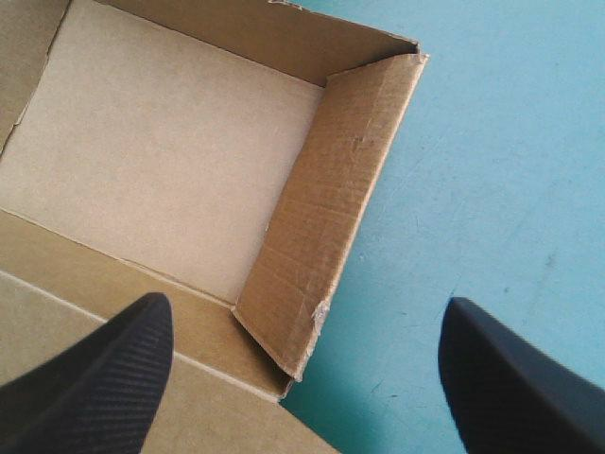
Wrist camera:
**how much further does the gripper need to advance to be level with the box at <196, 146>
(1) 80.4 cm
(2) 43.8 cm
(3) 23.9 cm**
3

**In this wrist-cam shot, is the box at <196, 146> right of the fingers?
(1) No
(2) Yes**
1

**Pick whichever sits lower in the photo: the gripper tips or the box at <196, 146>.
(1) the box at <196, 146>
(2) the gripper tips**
2

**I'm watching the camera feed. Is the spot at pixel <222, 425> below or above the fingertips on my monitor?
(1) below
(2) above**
1

